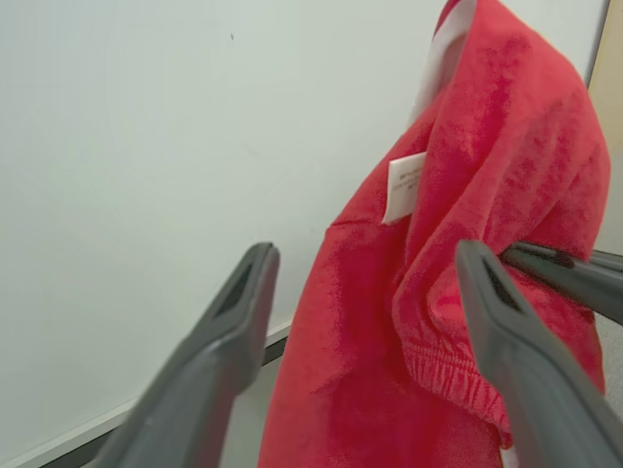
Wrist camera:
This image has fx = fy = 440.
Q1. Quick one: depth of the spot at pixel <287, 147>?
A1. 75 cm

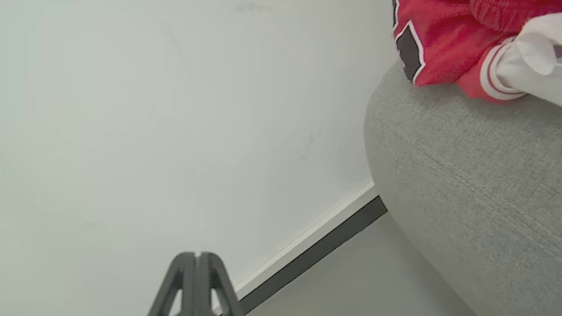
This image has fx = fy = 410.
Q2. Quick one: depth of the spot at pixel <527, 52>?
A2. 23 cm

